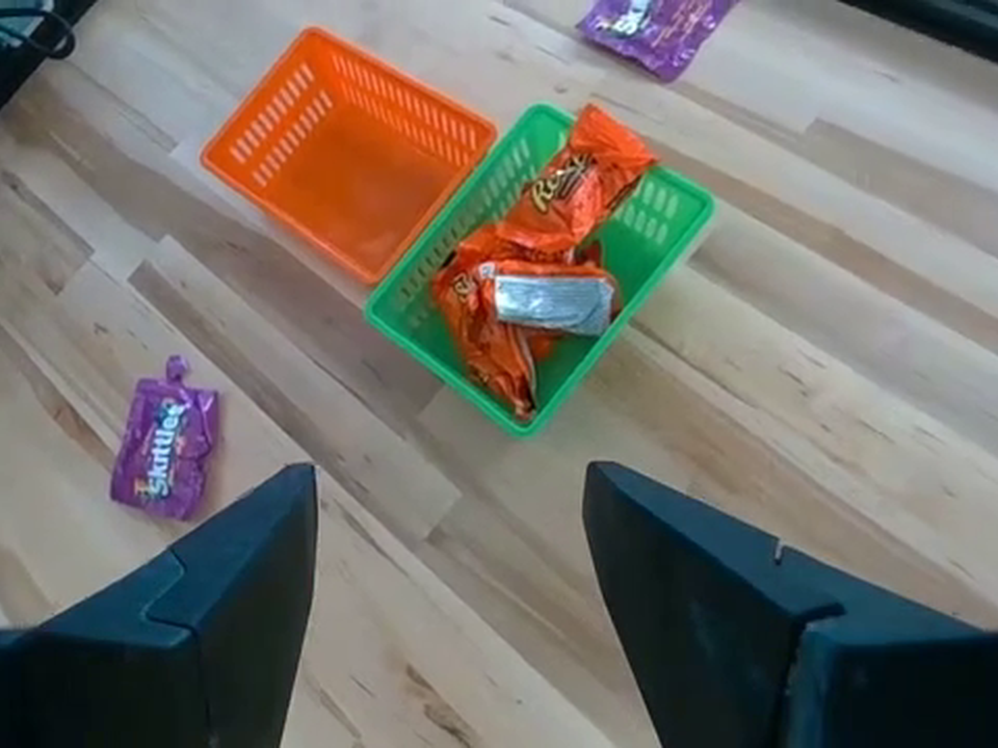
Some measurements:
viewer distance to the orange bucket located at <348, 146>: 455 millimetres
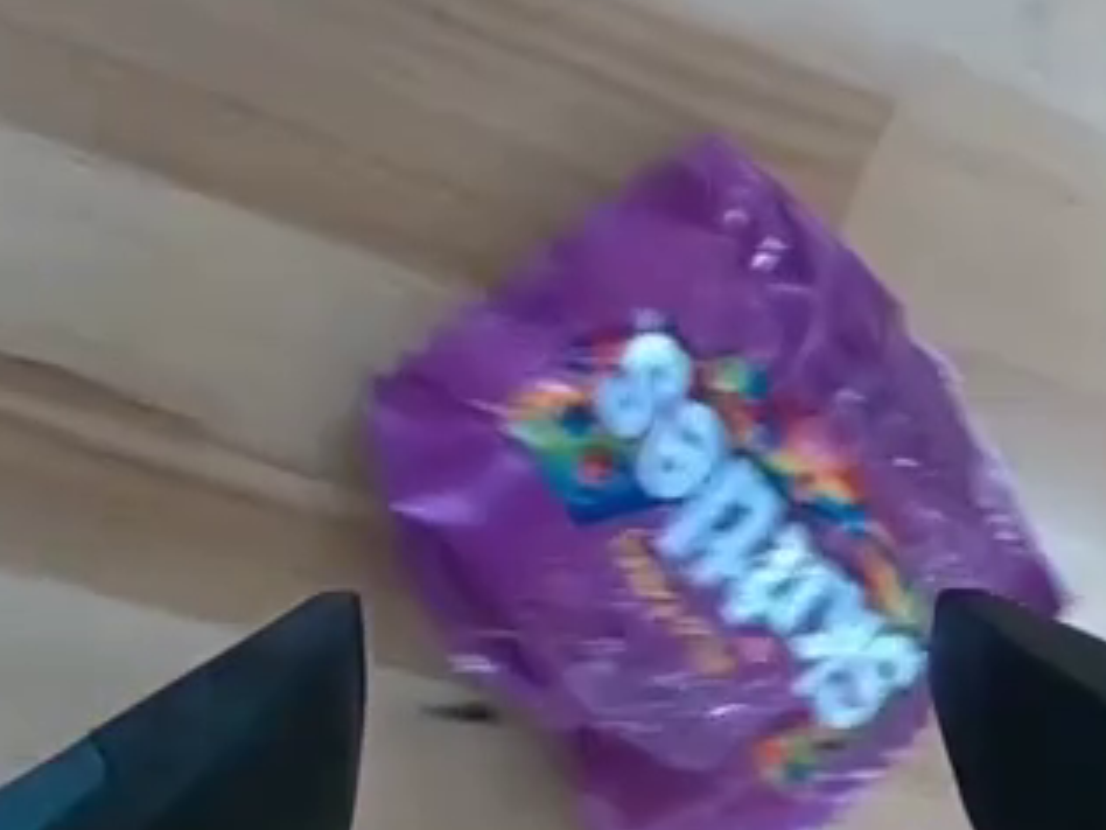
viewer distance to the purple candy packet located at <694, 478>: 130 millimetres
